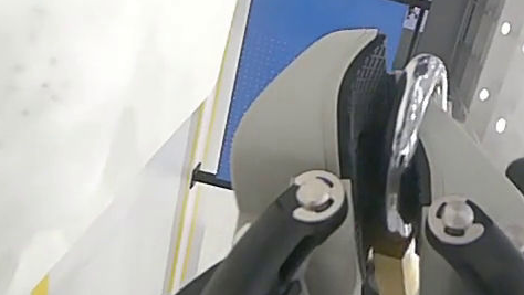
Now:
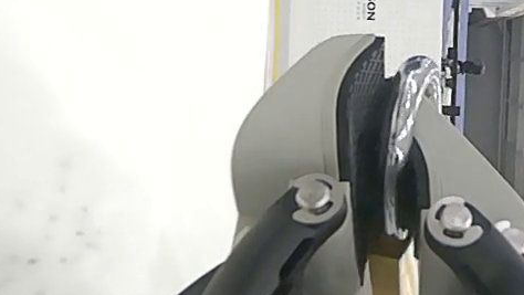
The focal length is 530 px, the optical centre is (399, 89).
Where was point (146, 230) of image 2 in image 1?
[113, 86]
